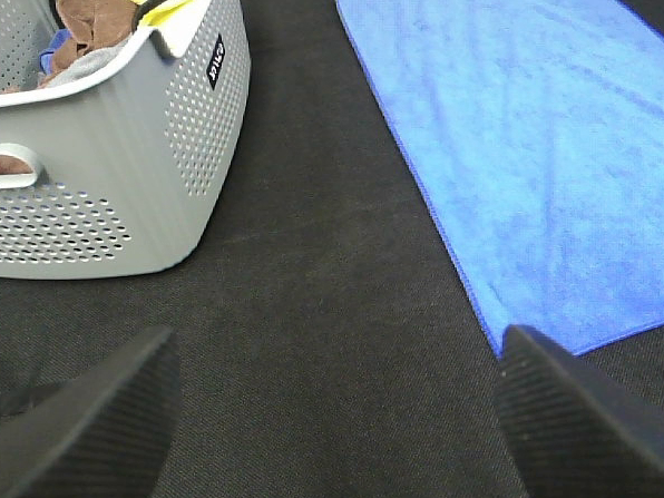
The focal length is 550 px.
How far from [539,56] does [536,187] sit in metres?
0.197

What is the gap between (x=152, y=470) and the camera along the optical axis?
107mm

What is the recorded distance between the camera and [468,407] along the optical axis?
0.367 m

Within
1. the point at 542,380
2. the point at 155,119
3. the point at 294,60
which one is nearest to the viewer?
the point at 542,380

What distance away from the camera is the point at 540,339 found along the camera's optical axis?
0.360ft

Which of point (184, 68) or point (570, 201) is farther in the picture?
point (570, 201)

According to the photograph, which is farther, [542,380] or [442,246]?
[442,246]

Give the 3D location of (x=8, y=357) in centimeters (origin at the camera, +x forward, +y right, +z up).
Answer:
(41.4, -23.7, -7.9)

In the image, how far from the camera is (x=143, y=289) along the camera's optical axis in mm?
443

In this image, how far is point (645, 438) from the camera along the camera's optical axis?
77mm

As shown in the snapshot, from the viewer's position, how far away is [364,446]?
0.356 meters

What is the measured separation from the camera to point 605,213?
1.497ft

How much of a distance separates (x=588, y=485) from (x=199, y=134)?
377 millimetres

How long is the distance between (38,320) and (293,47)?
1.312ft

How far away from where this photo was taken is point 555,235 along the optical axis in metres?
0.447

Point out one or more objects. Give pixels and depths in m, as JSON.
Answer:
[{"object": "perforated grey basket", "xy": [152, 199], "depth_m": 0.372}, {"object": "black table cover", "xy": [318, 290], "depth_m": 0.430}]

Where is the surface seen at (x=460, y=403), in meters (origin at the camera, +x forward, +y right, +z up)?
(0.369, 0.085, -0.102)

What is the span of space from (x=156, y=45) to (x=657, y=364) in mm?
382
